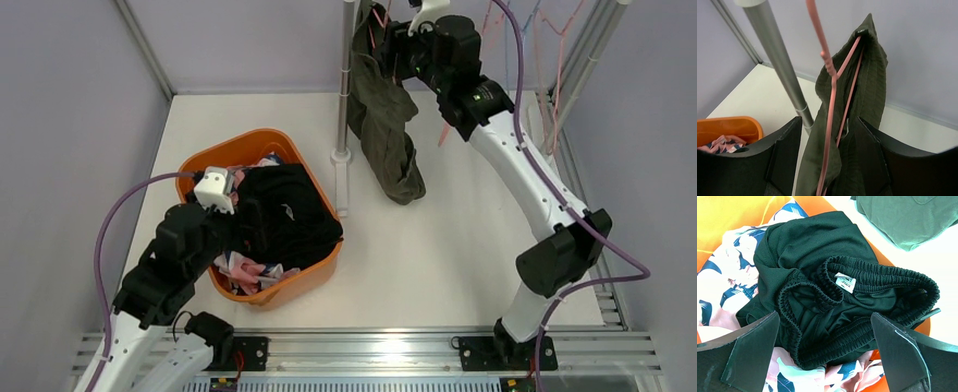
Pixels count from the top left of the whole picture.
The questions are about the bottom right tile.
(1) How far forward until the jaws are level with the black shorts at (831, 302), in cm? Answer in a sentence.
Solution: The along-axis distance from the fingertips to the black shorts at (831, 302) works out to 4.1 cm.
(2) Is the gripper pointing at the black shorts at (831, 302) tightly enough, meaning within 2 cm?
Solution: No.
